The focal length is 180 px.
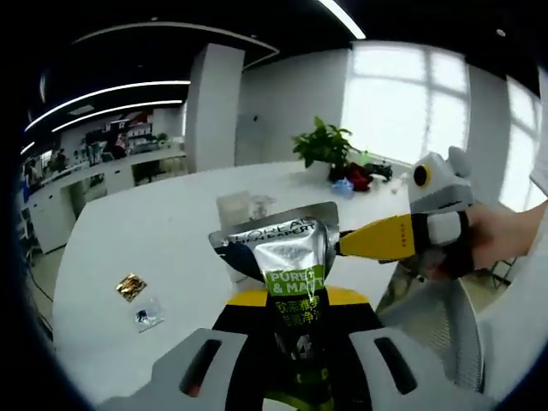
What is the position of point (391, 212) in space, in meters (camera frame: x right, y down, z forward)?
(0.457, 0.009, 0.739)

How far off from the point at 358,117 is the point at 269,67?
1.95 meters

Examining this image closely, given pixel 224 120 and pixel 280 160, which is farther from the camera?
pixel 280 160

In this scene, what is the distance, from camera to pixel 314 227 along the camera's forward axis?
127 millimetres

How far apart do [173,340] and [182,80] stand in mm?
5100

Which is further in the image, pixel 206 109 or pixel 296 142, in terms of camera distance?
pixel 206 109

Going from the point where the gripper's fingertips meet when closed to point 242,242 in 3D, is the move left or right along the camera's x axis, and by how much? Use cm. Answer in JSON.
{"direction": "left", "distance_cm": 3.3}

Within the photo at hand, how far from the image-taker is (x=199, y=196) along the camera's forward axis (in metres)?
0.70

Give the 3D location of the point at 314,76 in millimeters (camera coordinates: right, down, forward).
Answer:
(340, -1983, 2129)

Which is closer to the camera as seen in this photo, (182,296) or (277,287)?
(277,287)

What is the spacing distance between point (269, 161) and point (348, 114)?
5.233 ft

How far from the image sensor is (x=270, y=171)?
119.7 centimetres

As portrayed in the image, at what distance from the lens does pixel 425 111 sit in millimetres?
1429

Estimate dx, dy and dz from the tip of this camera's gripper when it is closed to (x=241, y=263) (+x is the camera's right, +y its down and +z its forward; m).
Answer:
(-0.034, -0.012, 0.001)

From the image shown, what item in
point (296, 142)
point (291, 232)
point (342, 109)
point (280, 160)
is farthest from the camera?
point (280, 160)

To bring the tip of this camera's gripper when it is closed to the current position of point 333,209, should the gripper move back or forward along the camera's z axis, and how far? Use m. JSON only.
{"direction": "forward", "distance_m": 0.023}

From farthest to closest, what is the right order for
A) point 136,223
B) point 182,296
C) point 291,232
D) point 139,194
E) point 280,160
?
point 280,160 → point 139,194 → point 136,223 → point 182,296 → point 291,232

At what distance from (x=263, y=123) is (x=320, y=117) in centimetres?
111.3

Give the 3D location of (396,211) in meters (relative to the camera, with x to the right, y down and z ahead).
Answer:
(0.491, 0.005, 0.754)

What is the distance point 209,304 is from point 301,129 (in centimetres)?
269.0

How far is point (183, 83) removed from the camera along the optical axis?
3.07m

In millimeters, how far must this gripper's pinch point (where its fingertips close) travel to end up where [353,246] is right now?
53

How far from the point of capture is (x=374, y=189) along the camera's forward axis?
1.06 meters

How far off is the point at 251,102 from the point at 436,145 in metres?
3.12

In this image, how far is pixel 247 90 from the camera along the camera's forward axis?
115.05 inches

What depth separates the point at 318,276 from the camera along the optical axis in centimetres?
10.2

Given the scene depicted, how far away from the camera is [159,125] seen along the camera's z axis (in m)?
3.81
